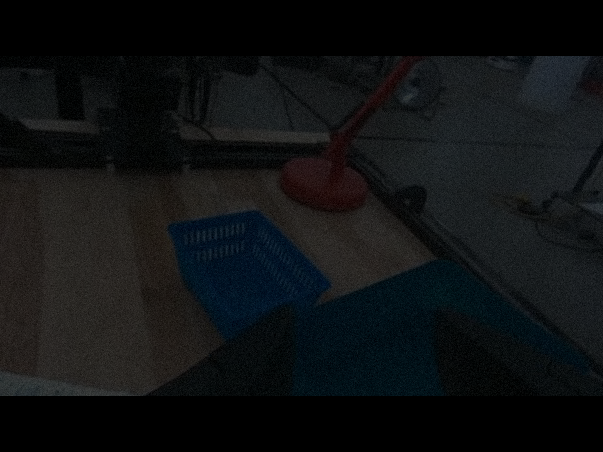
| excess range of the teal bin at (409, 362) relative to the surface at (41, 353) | 64 mm |
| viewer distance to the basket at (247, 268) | 508 mm |
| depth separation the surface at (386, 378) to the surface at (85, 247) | 86 mm |
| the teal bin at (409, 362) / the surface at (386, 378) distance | 37 mm |
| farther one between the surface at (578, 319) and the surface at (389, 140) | the surface at (389, 140) |
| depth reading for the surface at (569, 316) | 2020 mm |
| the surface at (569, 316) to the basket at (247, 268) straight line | 2103 mm |
